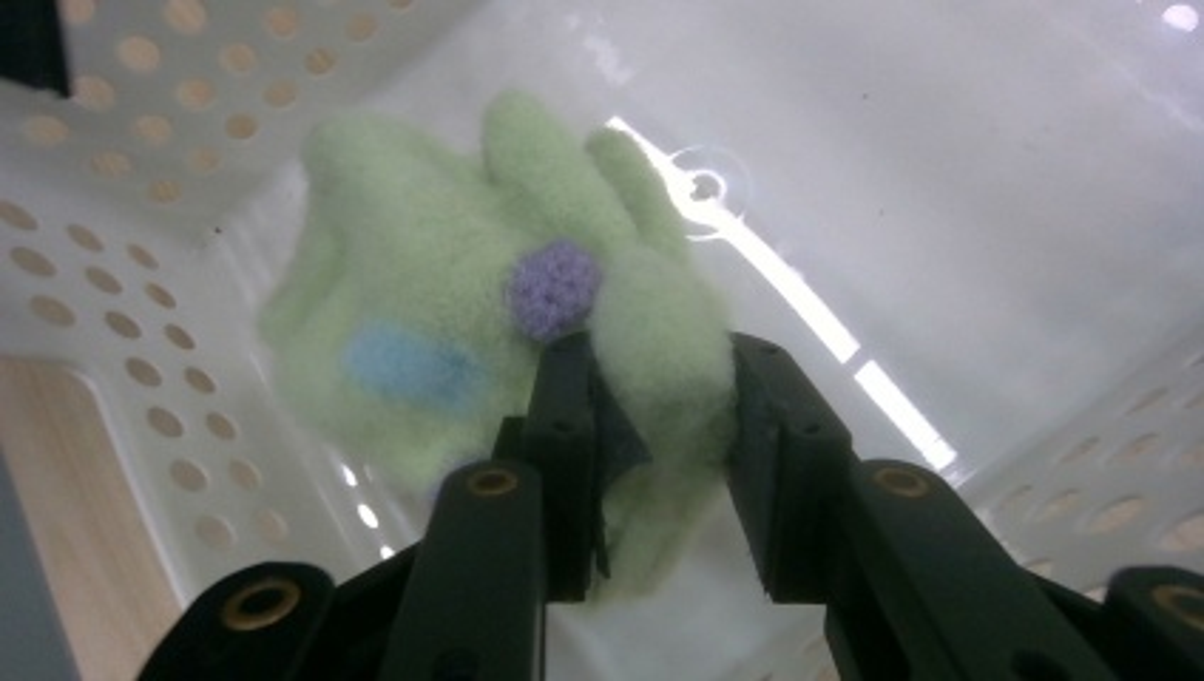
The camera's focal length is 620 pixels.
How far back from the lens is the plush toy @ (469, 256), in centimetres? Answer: around 8.9 centimetres
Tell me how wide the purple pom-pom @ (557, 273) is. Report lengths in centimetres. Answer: around 1.4 centimetres
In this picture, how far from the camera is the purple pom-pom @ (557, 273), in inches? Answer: around 3.5 inches
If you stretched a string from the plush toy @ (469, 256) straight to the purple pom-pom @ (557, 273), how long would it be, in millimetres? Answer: around 13 millimetres
